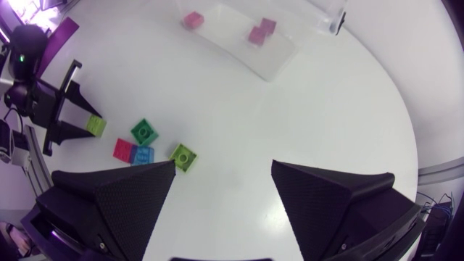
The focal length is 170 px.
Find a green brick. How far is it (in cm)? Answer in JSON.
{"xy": [184, 156], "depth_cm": 22.9}
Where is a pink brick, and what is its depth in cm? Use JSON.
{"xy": [193, 19], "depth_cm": 28.8}
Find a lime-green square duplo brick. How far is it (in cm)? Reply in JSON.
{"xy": [96, 123], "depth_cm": 22.8}
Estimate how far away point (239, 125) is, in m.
0.26
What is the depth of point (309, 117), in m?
0.28
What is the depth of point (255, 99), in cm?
27.7
